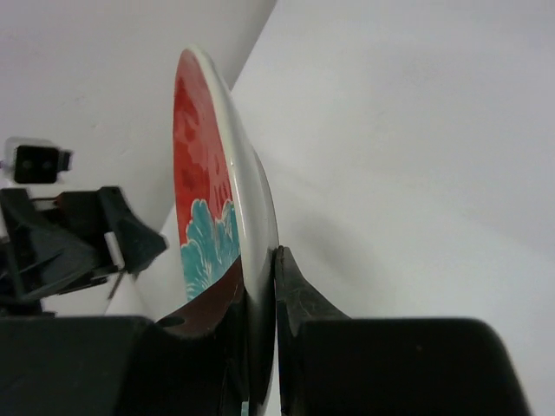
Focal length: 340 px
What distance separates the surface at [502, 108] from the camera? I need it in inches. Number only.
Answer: 11.9
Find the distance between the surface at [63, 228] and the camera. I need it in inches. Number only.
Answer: 13.1
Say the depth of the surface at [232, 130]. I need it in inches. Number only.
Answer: 4.9
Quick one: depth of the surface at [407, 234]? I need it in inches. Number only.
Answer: 13.1
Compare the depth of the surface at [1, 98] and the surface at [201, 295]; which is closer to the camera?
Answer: surface at [201, 295]
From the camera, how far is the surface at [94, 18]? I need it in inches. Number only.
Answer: 20.5
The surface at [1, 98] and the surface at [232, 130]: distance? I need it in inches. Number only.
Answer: 22.3
